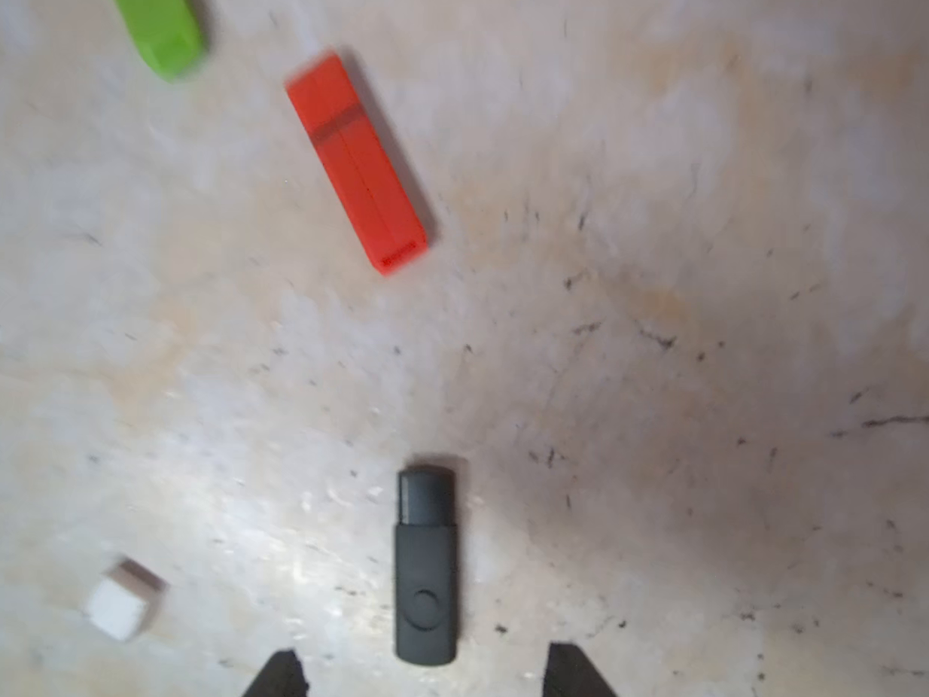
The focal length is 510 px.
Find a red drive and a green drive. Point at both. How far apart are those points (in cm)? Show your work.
Red drive: at (355, 163), depth ≈ 14.0 cm
Green drive: at (152, 13), depth ≈ 14.3 cm
Difference in the image plane ≈ 7.1 cm
Depth difference = 14.3 - 14.0 = 0.3 cm
Straight-line distance = sqrt(difference in the image plane^2 + depth difference^2) = sqrt(7.1^2 + 0.3^2) = 7.1 cm
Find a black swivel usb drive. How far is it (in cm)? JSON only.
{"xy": [427, 566], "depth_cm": 14.6}
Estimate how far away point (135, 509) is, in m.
0.169
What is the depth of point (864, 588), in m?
0.138
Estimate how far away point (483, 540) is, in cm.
15.2
